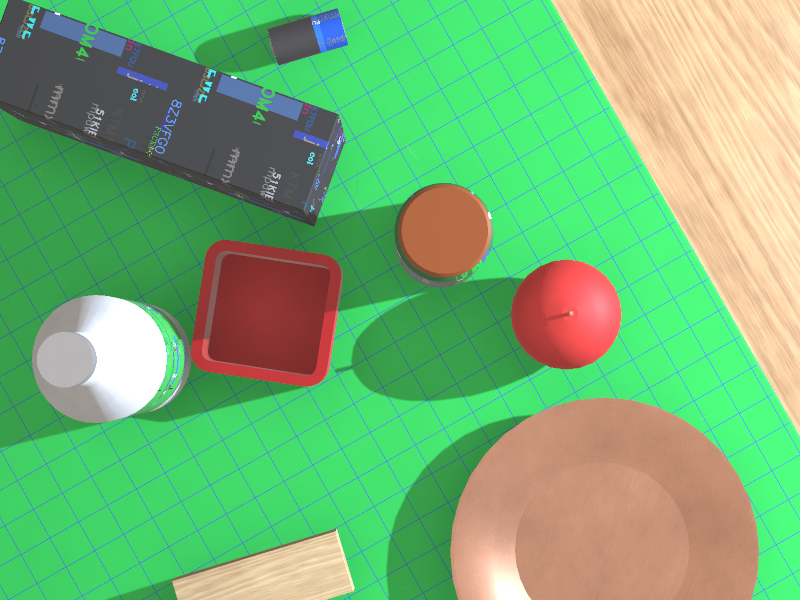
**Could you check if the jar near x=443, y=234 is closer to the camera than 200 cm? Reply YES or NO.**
YES

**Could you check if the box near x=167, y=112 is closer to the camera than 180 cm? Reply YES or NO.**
YES

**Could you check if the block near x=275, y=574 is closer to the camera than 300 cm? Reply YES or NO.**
YES

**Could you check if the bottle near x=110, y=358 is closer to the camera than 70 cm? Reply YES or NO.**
NO

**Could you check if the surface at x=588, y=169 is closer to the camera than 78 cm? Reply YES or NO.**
NO

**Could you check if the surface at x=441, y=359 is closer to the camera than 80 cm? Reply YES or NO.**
NO

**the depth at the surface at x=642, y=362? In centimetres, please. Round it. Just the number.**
142

